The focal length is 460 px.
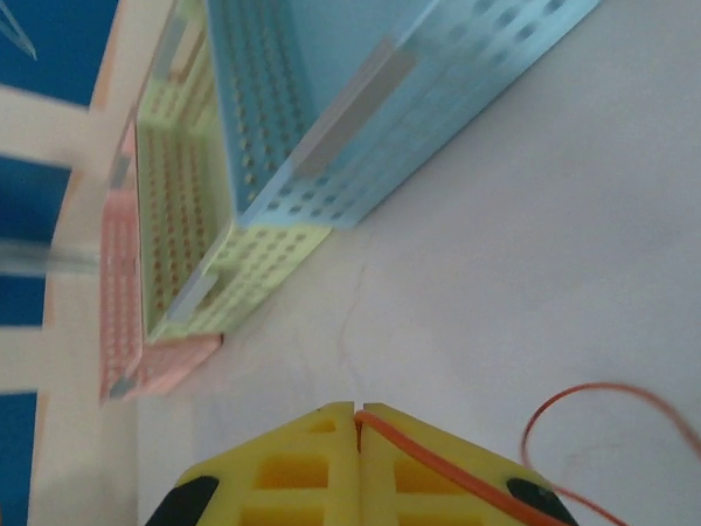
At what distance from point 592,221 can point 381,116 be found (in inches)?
4.08

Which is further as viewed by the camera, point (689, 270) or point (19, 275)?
point (19, 275)

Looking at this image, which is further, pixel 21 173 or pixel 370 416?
pixel 21 173

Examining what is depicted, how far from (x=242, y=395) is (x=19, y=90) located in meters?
0.44

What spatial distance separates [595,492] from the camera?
0.18 meters

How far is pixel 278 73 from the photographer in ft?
1.19

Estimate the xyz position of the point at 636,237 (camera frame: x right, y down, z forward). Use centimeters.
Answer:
(11.1, -1.0, 17.5)

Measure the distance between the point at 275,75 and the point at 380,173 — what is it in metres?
0.16

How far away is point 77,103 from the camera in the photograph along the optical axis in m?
0.56

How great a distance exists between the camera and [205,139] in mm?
566

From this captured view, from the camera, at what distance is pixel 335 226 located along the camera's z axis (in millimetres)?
303

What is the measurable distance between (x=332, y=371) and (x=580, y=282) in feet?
0.61

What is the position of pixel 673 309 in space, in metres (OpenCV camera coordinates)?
(0.117, 0.017, 0.163)

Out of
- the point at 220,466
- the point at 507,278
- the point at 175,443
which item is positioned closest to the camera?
the point at 220,466

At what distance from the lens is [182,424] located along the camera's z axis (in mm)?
555

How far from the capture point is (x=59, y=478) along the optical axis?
71.9 cm

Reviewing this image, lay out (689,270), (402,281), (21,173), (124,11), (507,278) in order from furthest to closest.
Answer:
(21,173)
(124,11)
(402,281)
(507,278)
(689,270)

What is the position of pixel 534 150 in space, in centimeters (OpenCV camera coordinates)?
(8.7, -5.3, 21.4)

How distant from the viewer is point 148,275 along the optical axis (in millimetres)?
447

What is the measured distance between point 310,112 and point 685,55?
0.820 feet

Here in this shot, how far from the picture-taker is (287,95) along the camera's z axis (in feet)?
1.17

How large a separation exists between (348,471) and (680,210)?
16.3 centimetres

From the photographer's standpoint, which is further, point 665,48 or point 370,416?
point 665,48
